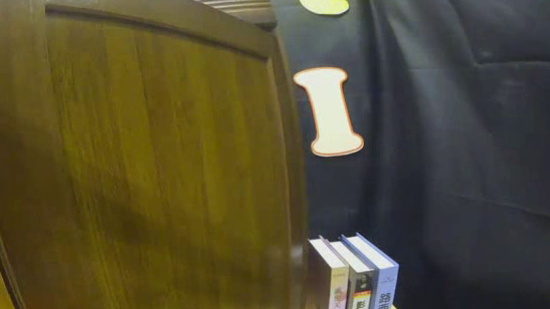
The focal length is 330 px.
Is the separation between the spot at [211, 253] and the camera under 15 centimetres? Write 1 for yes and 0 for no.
0
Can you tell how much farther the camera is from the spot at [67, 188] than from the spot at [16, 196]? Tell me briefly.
It's 2.3 centimetres deeper.
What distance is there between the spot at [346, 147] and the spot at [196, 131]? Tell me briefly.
Looks like 84.0 centimetres.
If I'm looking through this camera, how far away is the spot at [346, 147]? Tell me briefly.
Its depth is about 99.4 centimetres.
